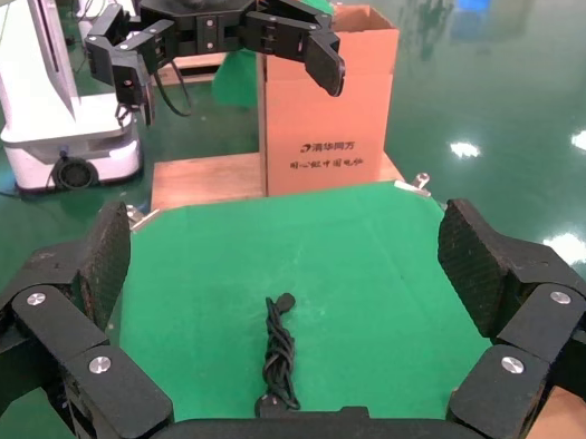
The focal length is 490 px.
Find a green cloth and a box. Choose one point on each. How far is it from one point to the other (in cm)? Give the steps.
Green cloth: at (337, 246), depth: about 85.3 cm
Box: at (320, 129), depth: about 162.9 cm
Offset across the image: about 31.2 cm
Depth offset = 162.9 - 85.3 = 77.6 cm
Distance = sqrt(offset across the image^2 + depth offset^2) = sqrt(31.2^2 + 77.6^2) = 83.6 cm
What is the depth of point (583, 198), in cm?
186.5
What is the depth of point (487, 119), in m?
2.42
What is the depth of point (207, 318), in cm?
73.1
